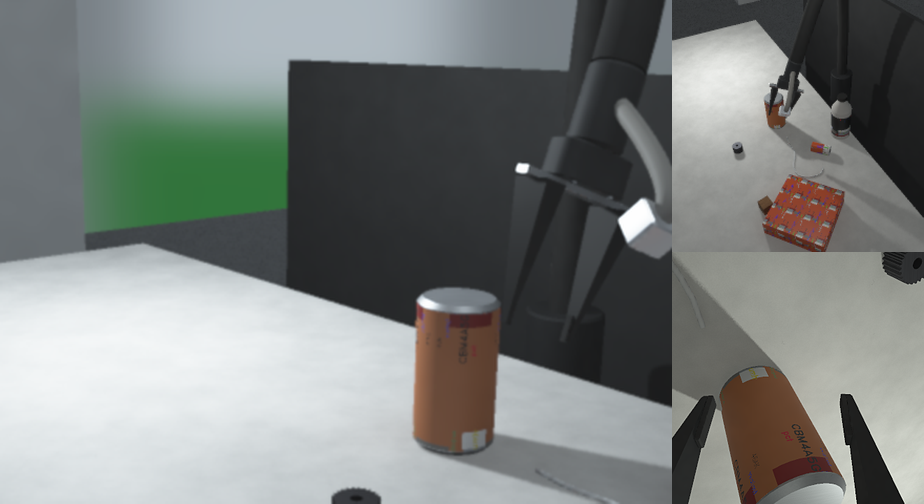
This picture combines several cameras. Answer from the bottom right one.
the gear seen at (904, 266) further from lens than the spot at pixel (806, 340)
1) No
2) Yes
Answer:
1
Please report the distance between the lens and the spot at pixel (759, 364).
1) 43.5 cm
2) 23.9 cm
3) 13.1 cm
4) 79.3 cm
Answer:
2
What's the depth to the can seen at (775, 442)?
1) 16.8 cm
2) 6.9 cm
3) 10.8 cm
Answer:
1
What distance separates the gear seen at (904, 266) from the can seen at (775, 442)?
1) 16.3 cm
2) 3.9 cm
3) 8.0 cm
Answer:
1
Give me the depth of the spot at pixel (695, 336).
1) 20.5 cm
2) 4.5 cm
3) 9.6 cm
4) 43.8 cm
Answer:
1
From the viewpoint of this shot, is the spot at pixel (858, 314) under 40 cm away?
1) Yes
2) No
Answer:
1
